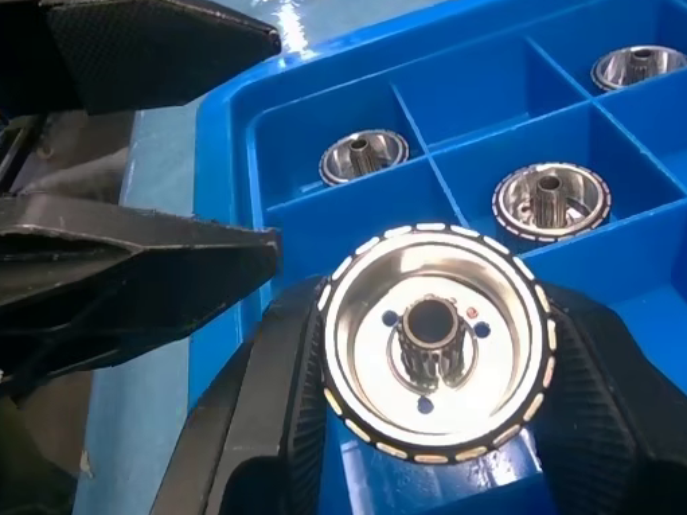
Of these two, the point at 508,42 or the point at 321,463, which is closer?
the point at 321,463

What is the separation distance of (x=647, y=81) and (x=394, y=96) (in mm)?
86

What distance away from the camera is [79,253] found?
0.072m

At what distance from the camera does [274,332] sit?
80 millimetres

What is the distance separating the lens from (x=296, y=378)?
0.071m

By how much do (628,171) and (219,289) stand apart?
0.439 feet

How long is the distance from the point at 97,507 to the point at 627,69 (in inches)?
9.19

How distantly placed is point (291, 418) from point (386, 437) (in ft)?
0.057

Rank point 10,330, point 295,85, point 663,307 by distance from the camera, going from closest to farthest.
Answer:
point 10,330 < point 663,307 < point 295,85

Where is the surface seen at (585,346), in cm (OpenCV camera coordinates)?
(3.3, 1.2, 7.3)

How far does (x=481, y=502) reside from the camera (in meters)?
0.102

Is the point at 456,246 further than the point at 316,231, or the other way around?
the point at 316,231

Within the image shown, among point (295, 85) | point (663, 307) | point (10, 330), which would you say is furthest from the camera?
point (295, 85)

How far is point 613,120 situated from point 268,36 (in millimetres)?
110

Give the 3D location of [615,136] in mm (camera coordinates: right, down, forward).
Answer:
(85, -38, 162)

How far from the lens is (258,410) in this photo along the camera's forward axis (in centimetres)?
6.6

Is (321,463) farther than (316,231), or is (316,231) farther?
(316,231)

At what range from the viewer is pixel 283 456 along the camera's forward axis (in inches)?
2.44

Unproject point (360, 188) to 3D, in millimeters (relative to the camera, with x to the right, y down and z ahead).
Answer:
(6, -22, 168)

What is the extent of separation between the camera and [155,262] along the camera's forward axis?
7.8 cm

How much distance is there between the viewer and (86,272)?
0.072 metres

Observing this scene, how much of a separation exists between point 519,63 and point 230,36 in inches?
5.06

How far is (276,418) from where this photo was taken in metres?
0.065
